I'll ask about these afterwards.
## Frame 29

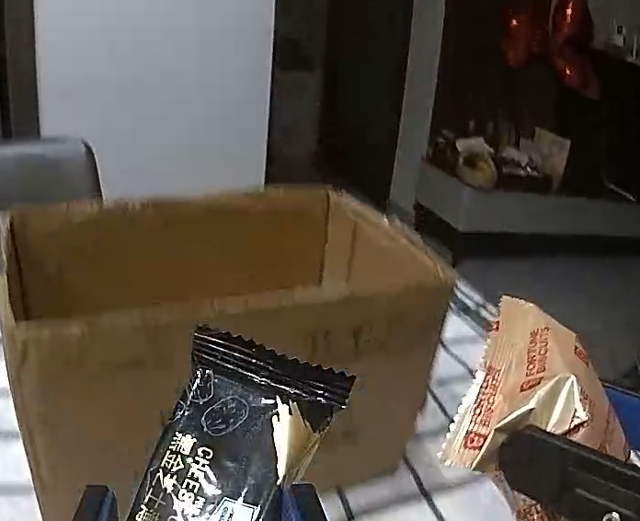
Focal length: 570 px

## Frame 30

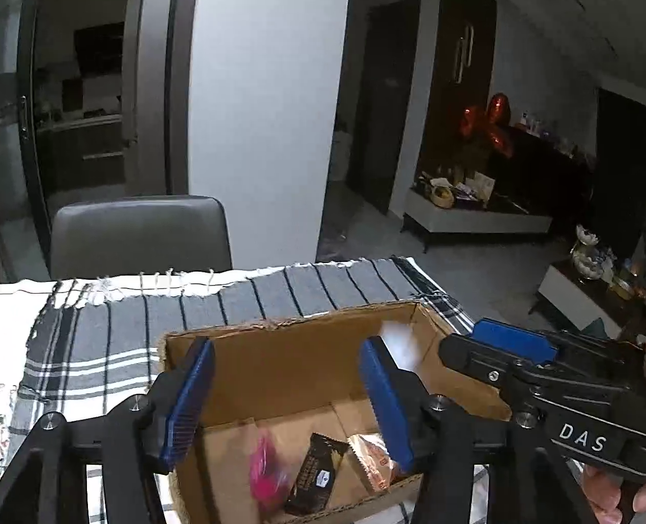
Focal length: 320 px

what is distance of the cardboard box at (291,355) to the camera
It's roughly 25.8 centimeters from the lens.
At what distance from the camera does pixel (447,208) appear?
It's about 217.0 centimeters away.
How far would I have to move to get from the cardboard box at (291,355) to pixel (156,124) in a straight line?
~122.3 centimeters
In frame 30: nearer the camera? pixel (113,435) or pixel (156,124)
Pixel (113,435) is closer.
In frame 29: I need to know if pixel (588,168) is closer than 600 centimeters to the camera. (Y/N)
Y.
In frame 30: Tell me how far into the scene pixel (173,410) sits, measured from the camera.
7.3 centimeters from the camera.
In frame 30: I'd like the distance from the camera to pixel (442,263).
About 224.8 centimeters.
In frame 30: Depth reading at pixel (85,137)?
About 224.2 centimeters from the camera.
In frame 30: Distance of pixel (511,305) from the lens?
The camera is 190.8 centimeters from pixel (511,305).
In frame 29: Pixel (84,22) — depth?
Pixel (84,22) sits about 117.9 centimeters away.
